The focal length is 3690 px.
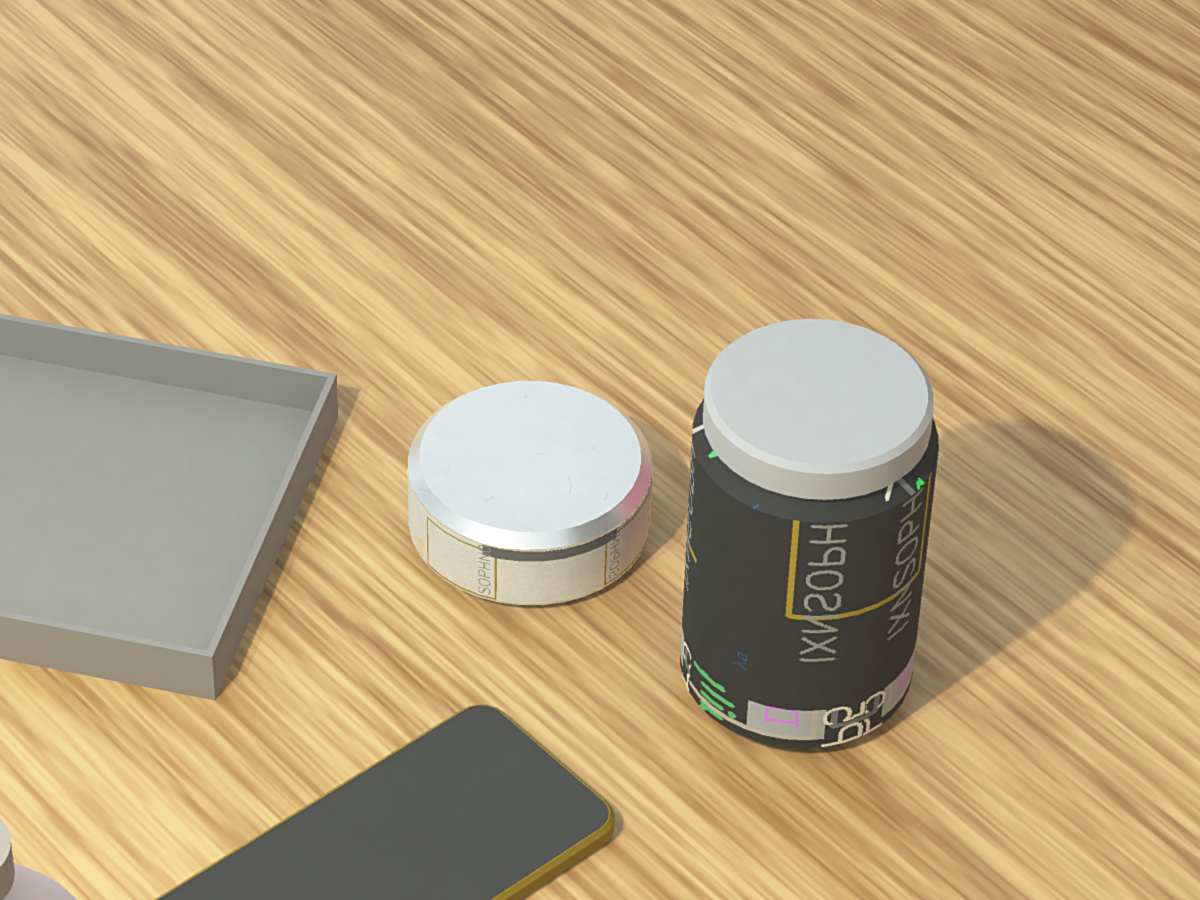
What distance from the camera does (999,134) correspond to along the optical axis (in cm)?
147.2

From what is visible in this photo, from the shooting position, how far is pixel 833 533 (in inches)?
45.37

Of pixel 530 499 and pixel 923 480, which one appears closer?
pixel 923 480

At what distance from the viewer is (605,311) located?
1388 mm

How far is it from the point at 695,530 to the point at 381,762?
12.9 centimetres

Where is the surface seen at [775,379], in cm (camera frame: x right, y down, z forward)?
(5.6, -2.2, 116.7)

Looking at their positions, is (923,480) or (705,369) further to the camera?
(705,369)

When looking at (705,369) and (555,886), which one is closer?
(555,886)

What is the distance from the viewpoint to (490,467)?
1.273 metres

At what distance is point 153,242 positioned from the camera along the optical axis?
1411 mm

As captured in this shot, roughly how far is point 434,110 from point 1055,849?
439 mm

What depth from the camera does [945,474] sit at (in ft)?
4.352

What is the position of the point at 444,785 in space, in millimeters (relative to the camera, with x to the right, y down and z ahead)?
(-51, 109, 1201)

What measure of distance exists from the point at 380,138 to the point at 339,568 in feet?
0.791

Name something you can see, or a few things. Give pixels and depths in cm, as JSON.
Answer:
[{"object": "can", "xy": [529, 492], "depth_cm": 126.4}]

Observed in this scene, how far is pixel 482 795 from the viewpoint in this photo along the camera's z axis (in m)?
1.198

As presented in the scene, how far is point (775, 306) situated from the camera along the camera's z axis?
139.2 centimetres

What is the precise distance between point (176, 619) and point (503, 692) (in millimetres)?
116
